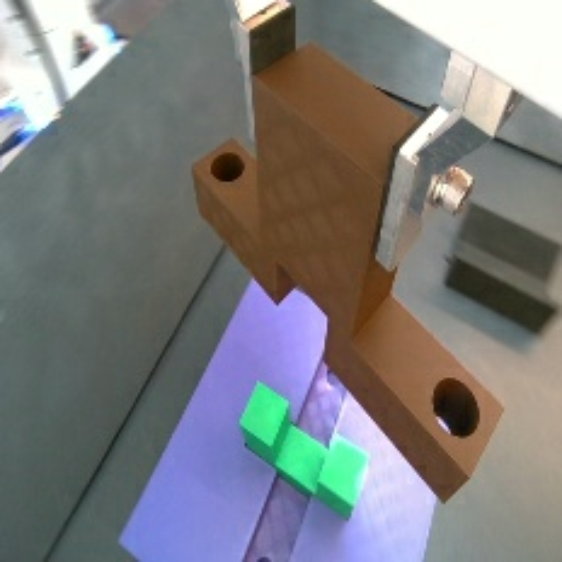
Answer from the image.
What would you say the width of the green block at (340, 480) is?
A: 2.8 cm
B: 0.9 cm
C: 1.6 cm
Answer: A
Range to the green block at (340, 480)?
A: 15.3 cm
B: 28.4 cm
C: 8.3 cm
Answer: B
